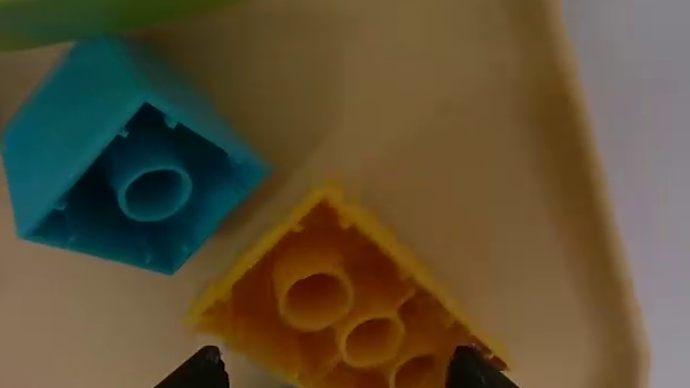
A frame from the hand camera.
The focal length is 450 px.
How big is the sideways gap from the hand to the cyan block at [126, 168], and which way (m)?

0.037 m to the left

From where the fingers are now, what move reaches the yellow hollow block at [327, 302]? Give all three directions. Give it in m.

0.002 m to the left; 0.016 m up; 0.004 m forward

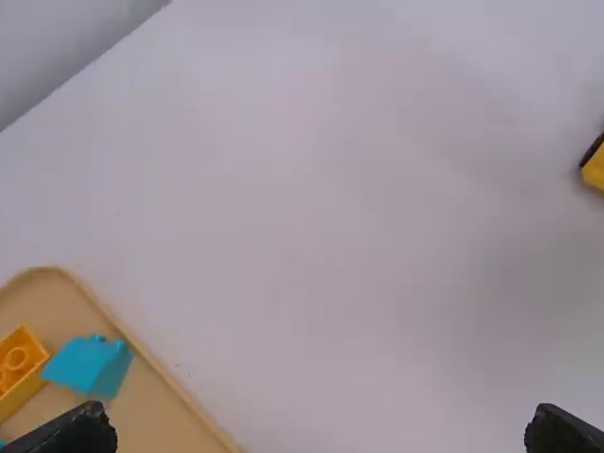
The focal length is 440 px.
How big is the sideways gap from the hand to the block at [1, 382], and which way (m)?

0.189 m to the left

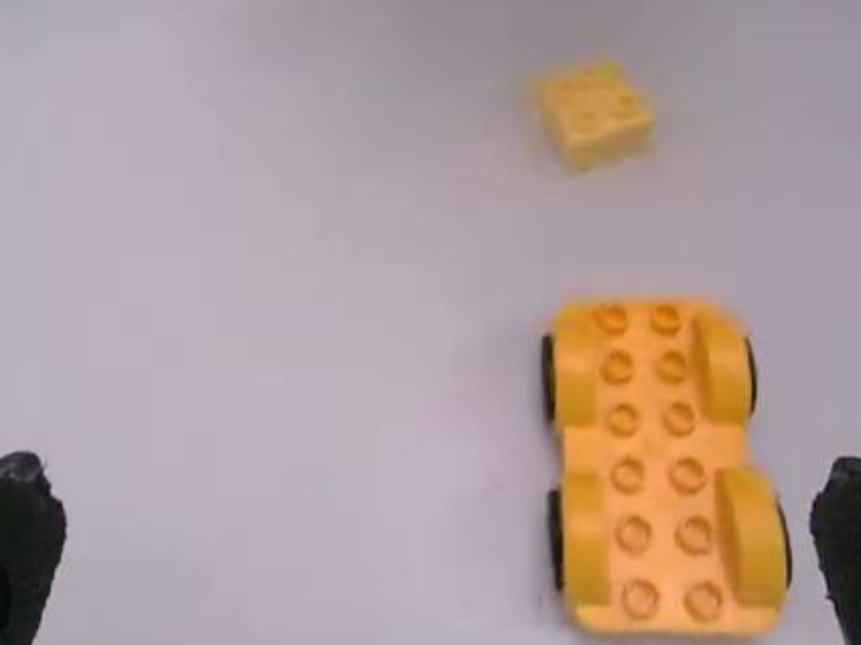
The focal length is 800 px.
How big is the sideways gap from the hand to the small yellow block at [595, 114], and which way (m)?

0.061 m to the right

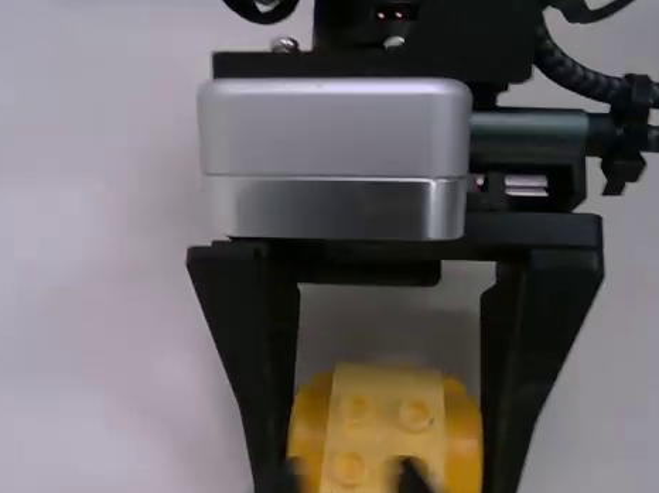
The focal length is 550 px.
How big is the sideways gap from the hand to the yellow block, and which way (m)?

0.005 m to the right

